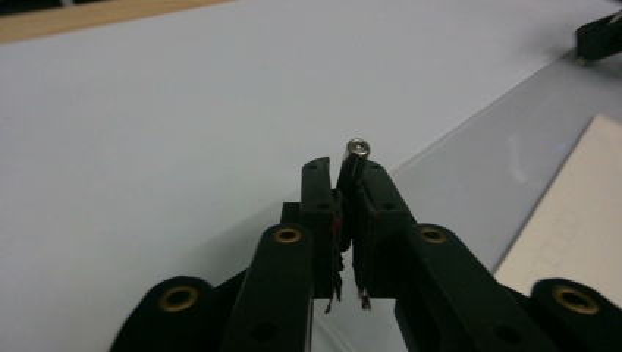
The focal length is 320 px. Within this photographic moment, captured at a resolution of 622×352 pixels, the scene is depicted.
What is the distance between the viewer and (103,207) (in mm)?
138

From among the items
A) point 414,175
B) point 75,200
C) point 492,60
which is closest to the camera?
point 75,200

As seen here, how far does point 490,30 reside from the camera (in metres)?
0.304

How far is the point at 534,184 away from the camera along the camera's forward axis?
0.175 meters

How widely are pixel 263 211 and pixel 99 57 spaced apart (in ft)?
0.525

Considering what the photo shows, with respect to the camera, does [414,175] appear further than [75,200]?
Yes

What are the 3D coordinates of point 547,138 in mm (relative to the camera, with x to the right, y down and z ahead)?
(153, -24, 204)

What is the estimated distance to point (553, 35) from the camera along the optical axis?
0.314 m

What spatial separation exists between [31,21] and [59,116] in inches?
5.74

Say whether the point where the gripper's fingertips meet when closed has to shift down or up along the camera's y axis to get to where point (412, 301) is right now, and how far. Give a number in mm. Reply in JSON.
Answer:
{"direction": "down", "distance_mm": 20}

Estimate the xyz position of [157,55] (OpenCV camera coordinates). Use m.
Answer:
(-0.104, -0.082, 0.215)

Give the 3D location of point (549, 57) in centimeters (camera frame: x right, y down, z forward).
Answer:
(21.2, -10.5, 28.1)

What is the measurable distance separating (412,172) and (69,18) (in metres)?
0.295

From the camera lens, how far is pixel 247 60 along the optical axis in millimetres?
222

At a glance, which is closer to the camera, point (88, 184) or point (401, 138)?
point (88, 184)

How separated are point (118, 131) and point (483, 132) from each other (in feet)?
0.700

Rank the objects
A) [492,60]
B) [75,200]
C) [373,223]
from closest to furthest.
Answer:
[373,223] < [75,200] < [492,60]

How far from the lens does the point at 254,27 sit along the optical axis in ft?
0.834

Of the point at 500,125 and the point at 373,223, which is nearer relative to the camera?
the point at 373,223

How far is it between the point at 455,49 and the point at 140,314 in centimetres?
29.5

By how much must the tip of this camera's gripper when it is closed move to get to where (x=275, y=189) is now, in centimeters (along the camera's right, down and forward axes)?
(-2.7, -0.1, 4.1)

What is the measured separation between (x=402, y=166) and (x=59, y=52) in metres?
0.227

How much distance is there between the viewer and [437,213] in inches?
6.12

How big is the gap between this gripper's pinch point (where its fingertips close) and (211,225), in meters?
0.060

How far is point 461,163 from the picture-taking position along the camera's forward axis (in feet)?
0.591

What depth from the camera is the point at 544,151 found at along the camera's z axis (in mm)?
195

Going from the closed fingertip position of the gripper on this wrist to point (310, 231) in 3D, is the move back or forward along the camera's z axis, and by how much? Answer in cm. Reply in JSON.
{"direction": "back", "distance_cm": 3.5}
